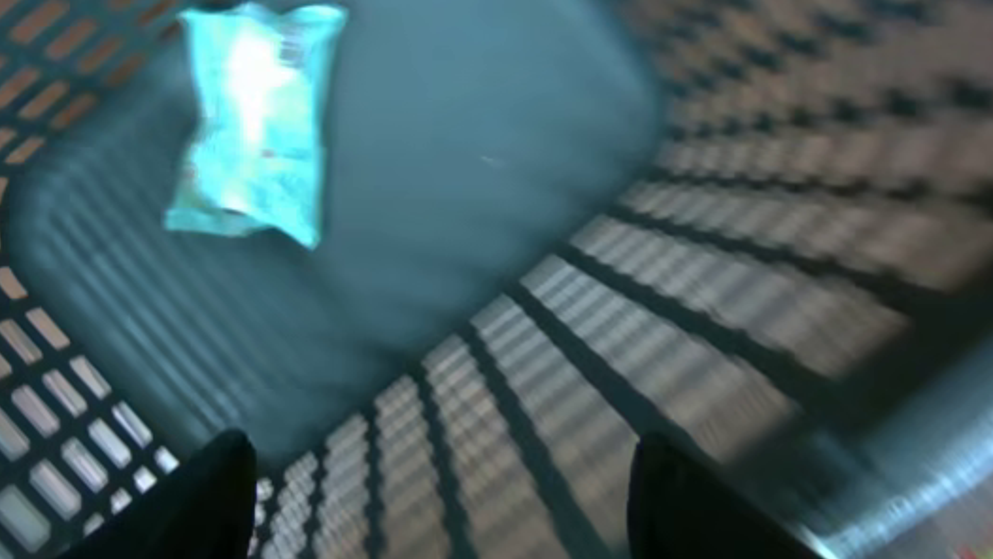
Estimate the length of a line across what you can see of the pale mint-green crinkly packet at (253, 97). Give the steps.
Real size ≈ 12.5 cm
Edge pixels: (237, 235), (265, 9)
Size in the image = √((265 − 237)² + (235 − 9)²) = 228 px
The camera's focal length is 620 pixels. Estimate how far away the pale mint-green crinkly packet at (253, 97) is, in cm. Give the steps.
Distance from the camera = focal length × real size / size in the image = 620 × 12.5 / 228 = 34.0 cm
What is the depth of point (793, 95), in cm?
25.1
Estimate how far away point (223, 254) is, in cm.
36.0
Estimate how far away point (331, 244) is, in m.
0.363
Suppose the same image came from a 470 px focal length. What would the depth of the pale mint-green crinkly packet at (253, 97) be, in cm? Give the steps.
Distance from the camera = focal length × real size / size in the image = 470 × 12.5 / 228 = 25.8 cm
